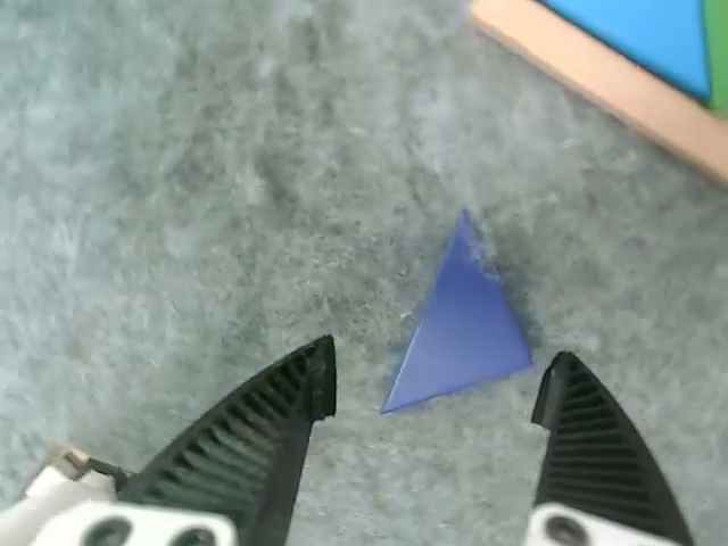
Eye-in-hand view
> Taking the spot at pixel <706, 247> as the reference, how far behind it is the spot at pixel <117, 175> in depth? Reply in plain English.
Roughly 0.033 m.
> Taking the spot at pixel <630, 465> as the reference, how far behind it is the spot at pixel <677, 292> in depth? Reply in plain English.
Roughly 0.050 m.
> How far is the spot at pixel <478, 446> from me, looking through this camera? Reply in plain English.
Around 0.163 m.
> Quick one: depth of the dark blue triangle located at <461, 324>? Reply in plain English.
It's 0.154 m away.
